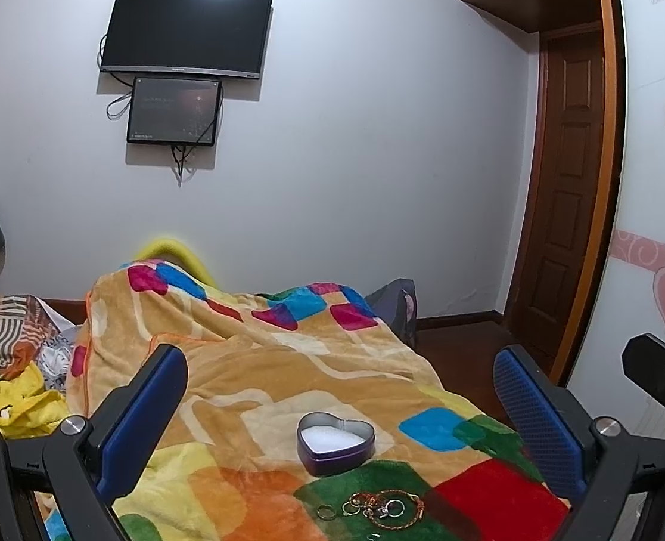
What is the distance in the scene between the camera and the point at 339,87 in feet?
5.25

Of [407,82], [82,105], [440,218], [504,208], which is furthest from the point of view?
[504,208]

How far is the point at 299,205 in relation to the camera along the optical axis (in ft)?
5.64

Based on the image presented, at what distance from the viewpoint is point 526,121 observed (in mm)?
2041

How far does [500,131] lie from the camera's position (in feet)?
6.54

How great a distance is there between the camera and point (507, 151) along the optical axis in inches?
80.89

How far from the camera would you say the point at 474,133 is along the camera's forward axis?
6.337 ft

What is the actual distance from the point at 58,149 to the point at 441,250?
210.7cm

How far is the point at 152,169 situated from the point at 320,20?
3.465 feet

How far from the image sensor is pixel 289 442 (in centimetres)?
45.3

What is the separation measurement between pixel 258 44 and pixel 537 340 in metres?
2.26

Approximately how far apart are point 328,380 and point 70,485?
561 mm

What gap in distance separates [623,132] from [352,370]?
1227 millimetres

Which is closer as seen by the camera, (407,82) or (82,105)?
(82,105)

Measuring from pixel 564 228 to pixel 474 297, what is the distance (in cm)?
76.5

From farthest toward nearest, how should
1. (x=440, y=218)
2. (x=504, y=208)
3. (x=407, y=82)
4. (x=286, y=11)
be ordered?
(x=504, y=208) → (x=440, y=218) → (x=407, y=82) → (x=286, y=11)

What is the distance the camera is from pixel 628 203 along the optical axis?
95.0 centimetres

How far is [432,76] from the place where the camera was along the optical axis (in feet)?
5.70

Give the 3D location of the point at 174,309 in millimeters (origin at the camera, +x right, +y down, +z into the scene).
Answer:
(-353, 91, 765)

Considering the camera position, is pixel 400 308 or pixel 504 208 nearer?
pixel 400 308

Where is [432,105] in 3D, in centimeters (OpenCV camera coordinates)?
(54.5, -88.5, 179.1)

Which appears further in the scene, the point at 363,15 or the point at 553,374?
the point at 363,15

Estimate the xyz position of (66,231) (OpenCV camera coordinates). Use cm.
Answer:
(-123.4, -15.4, 136.5)
